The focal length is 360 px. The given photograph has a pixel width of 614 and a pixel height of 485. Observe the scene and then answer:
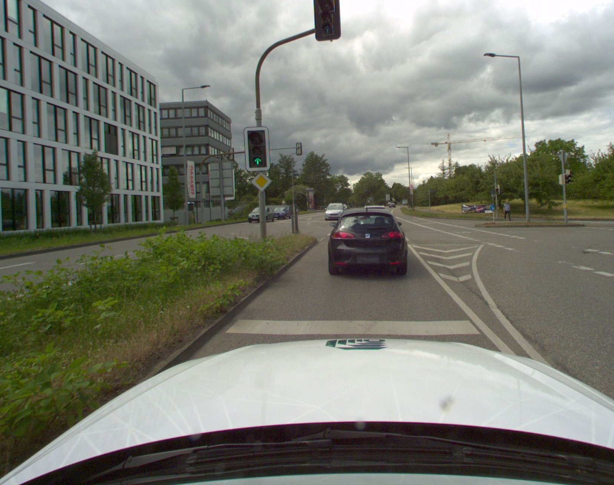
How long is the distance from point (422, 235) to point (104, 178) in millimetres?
23676

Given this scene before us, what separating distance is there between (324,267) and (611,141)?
138 ft

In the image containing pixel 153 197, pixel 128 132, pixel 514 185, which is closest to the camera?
pixel 514 185

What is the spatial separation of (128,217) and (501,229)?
37.5 metres

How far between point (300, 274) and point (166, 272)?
2936 millimetres

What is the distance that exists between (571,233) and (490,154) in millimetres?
31997

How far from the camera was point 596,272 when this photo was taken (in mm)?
7156

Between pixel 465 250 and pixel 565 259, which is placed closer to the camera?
pixel 565 259

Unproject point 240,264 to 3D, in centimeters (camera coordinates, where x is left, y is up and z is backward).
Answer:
(119, -37, -706)

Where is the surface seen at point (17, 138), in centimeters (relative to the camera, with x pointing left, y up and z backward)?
(2069, 756, -2840)

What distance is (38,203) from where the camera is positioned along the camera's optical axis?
30.8 m

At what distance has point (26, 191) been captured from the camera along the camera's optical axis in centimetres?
2949

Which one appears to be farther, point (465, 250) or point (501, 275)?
point (465, 250)

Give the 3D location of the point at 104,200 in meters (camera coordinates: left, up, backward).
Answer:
(14.38, 3.13, -28.08)

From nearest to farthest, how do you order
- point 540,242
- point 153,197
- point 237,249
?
point 237,249, point 540,242, point 153,197

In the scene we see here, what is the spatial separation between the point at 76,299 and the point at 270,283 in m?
3.22

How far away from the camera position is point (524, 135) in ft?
65.9

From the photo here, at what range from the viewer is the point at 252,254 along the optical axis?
24.1 ft

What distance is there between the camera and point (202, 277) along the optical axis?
6.15m

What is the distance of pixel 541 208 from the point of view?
127 feet

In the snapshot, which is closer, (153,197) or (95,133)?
(95,133)

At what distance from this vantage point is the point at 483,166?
41.8m

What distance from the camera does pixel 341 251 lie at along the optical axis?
7328 millimetres
